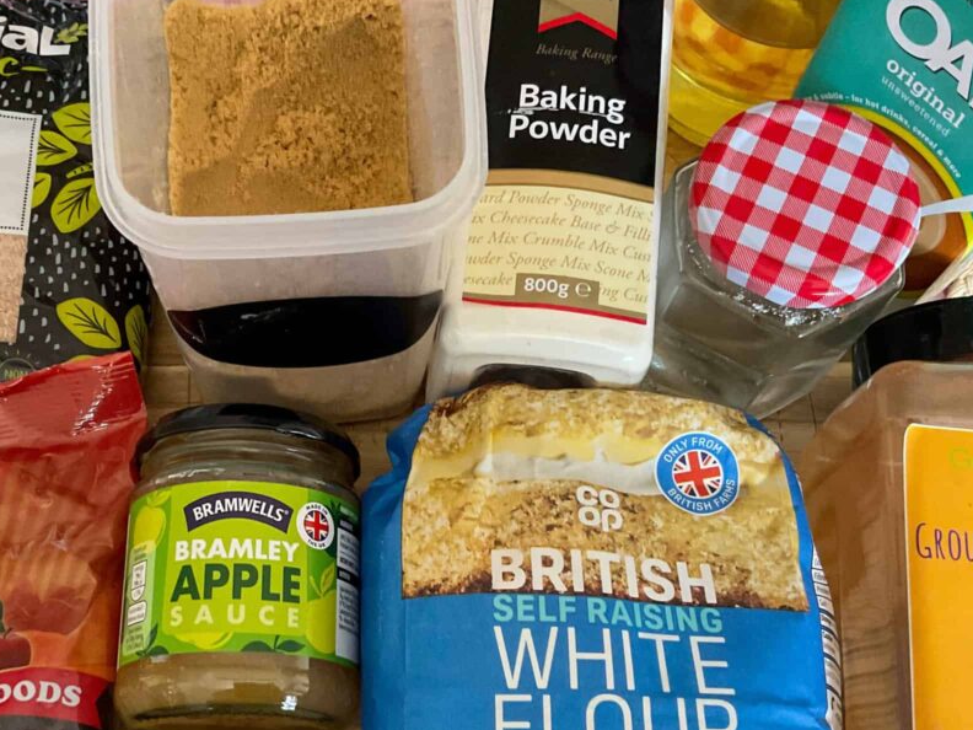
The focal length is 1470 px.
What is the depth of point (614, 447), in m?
0.44
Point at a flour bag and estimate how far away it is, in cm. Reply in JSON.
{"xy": [602, 715], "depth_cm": 41.7}
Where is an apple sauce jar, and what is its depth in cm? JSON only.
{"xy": [240, 578], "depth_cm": 42.4}
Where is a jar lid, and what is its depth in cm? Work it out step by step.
Pixel: (804, 204)
Edges: (694, 177), (915, 231)
Apparent span = sqrt((915 - 694)^2 + (231 - 177)^2) = 228 px
Physical span: about 6.8 cm
Depth = focal length * physical span / apparent span = 1470 * 6.8 / 228 = 43.8 cm
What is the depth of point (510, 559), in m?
0.43
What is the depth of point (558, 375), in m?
0.47
